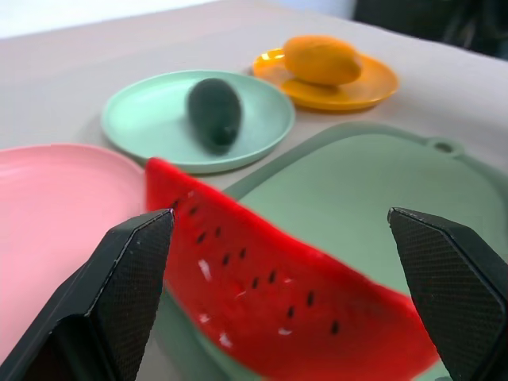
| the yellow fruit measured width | 5.8 cm |
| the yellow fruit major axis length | 9.3 cm |
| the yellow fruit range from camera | 38.5 cm |
